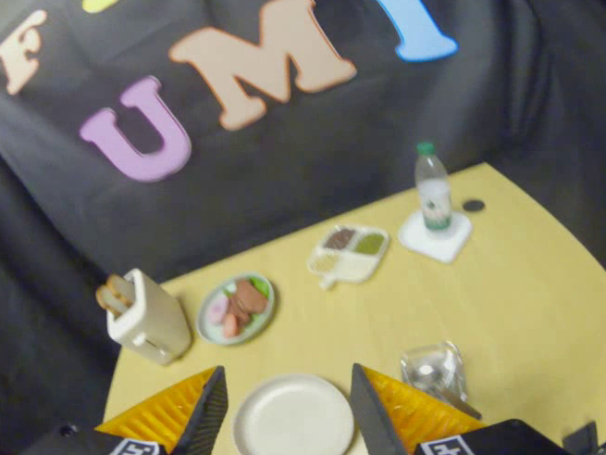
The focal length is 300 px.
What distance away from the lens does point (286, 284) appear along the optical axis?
2.297ft

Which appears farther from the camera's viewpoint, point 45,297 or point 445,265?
point 45,297

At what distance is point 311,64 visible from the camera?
0.642 metres

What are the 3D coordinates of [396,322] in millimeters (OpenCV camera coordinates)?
(166, 188, 490)

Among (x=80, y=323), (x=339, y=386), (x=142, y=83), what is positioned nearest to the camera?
(x=339, y=386)

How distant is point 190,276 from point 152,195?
0.315 m

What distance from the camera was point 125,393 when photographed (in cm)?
54.5

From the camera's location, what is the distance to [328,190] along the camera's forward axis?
0.860 m

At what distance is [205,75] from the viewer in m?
0.635

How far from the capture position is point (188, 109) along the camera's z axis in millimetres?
685

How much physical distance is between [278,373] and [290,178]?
1.881 feet

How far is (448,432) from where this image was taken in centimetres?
7.0

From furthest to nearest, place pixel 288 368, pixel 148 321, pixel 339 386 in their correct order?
1. pixel 148 321
2. pixel 288 368
3. pixel 339 386

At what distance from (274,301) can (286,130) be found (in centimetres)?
48.6

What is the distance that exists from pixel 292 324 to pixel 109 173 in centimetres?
71.4

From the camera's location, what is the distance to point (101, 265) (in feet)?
3.133

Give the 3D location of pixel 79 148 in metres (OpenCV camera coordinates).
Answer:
(-0.655, -0.293, 0.692)

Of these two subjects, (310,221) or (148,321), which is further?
(310,221)

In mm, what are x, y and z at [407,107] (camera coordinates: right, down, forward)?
(276, -374, 719)

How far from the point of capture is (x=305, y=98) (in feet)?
2.289

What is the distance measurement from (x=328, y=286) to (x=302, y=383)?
0.259 meters

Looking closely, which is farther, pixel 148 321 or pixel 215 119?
pixel 215 119

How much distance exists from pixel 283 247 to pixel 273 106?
1.453ft
